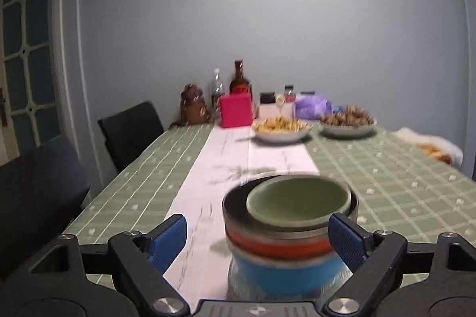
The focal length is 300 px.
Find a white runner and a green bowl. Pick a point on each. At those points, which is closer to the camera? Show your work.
White runner: pixel (230, 159), depth ~ 77.5 cm
Green bowl: pixel (287, 201), depth ~ 30.1 cm
Depths: 30.1 < 77.5
Answer: green bowl
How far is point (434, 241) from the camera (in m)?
0.357
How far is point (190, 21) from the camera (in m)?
1.230
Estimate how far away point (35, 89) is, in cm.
140.4
